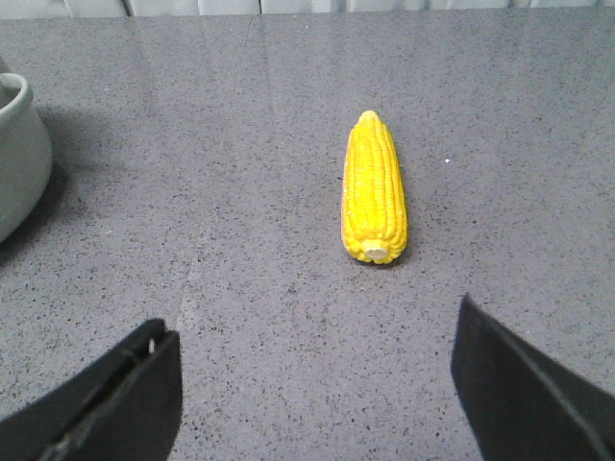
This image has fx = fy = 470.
(1) Is it the case that the point at (190, 269) is closer to the camera than the point at (20, 403)? Answer in JSON.
Solution: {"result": false}
(2) Camera-to-point at (391, 323) range, in inches? A rough figure will do. Answer in JSON.
Solution: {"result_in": 13}
(3) Which one is farther, camera-wise: the point at (95, 114) or the point at (125, 367)? Answer in JSON.
Solution: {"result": "point at (95, 114)"}
(4) From the point at (240, 391), how far is the point at (20, 403), in inches? A rough figure will do. Answer in JSON.
Solution: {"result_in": 6}
